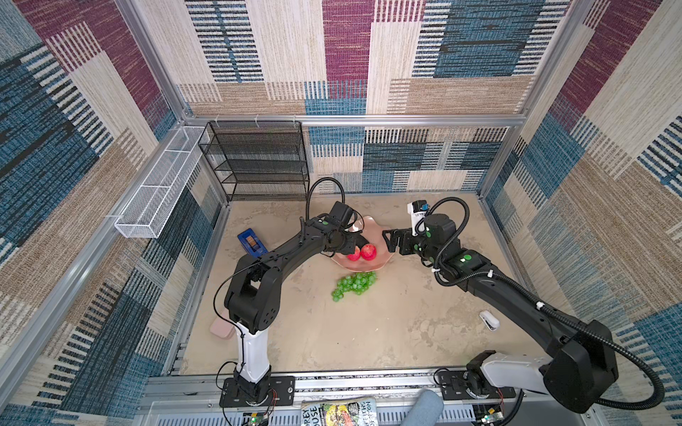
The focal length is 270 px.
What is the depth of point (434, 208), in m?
0.691
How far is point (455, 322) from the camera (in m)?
0.869
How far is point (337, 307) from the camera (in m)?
0.913
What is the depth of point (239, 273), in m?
0.498
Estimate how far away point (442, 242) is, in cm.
60.5
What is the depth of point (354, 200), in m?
1.222
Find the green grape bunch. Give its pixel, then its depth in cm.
(357, 283), 90.0 cm
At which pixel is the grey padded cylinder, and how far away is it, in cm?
(427, 408), 69.6 cm
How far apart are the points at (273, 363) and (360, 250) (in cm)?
45.7
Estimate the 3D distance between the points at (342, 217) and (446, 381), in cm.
54.6
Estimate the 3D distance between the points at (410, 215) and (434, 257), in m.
0.137
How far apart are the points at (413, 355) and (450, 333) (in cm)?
14.3
